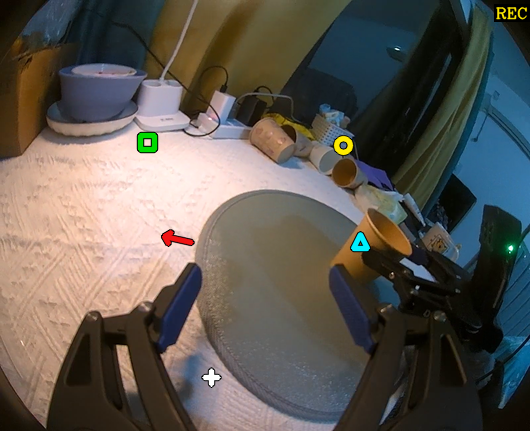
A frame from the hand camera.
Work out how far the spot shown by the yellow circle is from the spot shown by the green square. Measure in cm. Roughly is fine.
The distance from the spot shown by the yellow circle to the spot shown by the green square is 50 centimetres.
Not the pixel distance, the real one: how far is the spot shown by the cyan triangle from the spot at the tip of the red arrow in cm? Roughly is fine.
The spot shown by the cyan triangle and the spot at the tip of the red arrow sit about 18 centimetres from each other.
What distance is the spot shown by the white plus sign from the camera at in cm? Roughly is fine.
The distance from the camera to the spot shown by the white plus sign is 9 centimetres.
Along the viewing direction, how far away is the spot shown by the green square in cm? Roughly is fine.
The estimated depth of the spot shown by the green square from the camera is 25 centimetres.
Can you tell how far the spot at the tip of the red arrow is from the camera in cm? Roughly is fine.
The spot at the tip of the red arrow appears at a camera distance of 16 centimetres.
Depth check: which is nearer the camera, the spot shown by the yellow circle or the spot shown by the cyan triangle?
Comparing the spot shown by the yellow circle and the spot shown by the cyan triangle, the smaller distance from the camera belongs to the spot shown by the cyan triangle.
